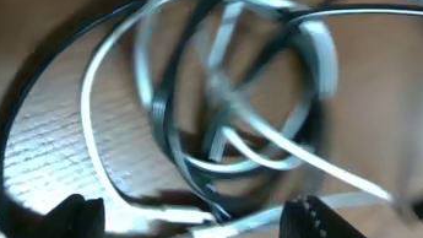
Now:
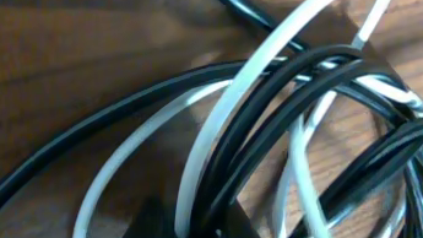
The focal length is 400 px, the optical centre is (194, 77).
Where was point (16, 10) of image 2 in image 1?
out of view
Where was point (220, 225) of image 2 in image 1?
on the gripper
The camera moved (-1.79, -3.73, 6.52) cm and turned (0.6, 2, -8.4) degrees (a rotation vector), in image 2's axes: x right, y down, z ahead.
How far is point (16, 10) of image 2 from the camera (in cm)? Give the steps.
In image 1: out of view, so can't triangulate
Depth ~ 7.5 cm
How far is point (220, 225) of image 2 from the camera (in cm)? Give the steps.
In image 1: it moves with the camera, so can't triangulate
Depth ~ 8.2 cm
